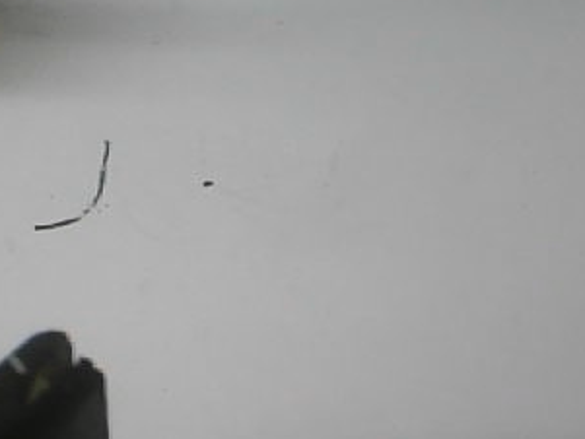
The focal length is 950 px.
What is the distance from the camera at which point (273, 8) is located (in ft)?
1.11

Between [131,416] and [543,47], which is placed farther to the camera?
[543,47]

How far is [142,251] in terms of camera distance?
0.32m

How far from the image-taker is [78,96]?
33.0cm

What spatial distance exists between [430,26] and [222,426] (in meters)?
0.15

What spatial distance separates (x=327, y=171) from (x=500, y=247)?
62 millimetres

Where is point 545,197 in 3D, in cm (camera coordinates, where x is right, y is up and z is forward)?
(8.4, 0.7, 31.6)

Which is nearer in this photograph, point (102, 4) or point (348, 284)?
point (348, 284)

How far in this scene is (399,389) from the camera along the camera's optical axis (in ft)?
0.99

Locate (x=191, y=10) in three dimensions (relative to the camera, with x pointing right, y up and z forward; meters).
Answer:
(-0.036, 0.074, 0.337)

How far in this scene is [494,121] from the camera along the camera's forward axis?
0.32 meters

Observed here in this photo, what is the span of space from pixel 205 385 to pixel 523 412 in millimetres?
99

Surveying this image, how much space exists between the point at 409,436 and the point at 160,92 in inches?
5.51

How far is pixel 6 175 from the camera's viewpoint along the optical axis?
1.059ft

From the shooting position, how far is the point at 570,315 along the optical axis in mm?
306

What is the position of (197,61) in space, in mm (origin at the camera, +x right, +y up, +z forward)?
(-33, 55, 332)

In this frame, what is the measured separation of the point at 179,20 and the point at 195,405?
0.432 ft

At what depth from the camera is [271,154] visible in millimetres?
323

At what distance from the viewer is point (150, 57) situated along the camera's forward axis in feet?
1.09

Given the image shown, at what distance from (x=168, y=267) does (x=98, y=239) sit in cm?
2.5

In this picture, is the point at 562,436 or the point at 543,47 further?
the point at 543,47
